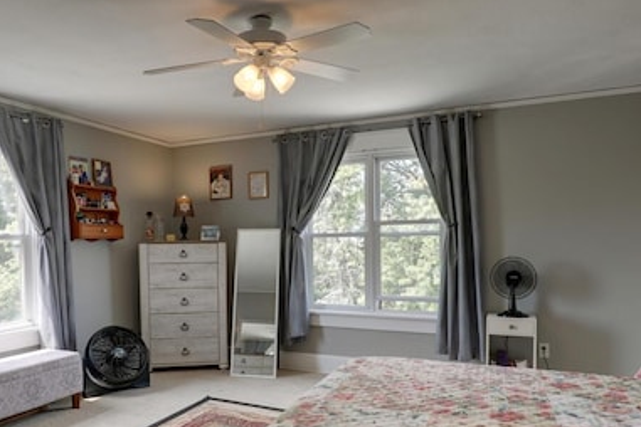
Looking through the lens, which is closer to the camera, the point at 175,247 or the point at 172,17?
the point at 172,17

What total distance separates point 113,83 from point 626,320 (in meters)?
4.34

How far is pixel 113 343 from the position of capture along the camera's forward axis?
4.12m

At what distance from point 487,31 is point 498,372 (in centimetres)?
189

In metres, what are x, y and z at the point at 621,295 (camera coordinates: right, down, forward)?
(2.34, 0.67, 4.06)

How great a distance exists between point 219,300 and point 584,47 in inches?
144

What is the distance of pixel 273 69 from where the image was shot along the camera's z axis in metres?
2.64

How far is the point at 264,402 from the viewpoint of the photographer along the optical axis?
3.82 metres

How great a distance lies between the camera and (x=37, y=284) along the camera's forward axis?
3832mm

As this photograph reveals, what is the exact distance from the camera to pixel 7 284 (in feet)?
12.1

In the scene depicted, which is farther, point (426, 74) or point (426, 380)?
point (426, 74)

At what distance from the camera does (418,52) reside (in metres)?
3.24

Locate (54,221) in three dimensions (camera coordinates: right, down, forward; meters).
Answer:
(-2.31, 0.07, 3.96)

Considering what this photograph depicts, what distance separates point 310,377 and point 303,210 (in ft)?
5.44

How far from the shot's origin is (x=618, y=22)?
2962 mm

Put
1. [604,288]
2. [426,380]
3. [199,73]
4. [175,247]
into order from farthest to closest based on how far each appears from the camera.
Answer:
[175,247] > [604,288] > [199,73] > [426,380]

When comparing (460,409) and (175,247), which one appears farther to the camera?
(175,247)

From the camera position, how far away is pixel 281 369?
16.2 ft

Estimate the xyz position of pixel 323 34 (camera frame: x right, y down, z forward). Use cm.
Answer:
(0, -81, 232)

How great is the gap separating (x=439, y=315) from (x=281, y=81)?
8.78 ft

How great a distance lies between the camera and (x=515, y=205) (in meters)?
4.38

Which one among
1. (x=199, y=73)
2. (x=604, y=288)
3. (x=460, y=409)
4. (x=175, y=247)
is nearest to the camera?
(x=460, y=409)

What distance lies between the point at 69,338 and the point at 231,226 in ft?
6.77
